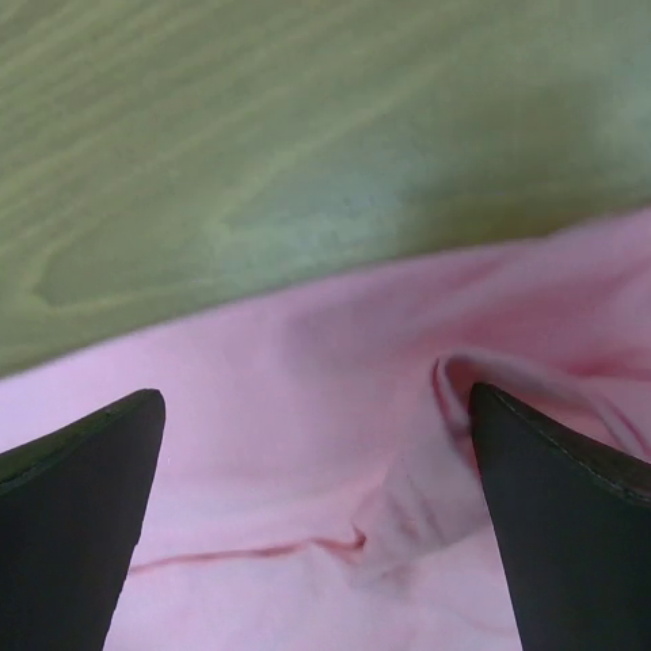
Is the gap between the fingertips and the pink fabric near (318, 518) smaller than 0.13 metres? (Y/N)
Y

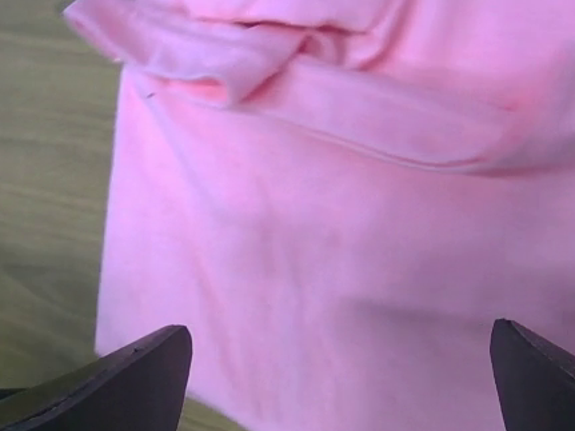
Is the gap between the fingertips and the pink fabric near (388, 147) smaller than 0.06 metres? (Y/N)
N

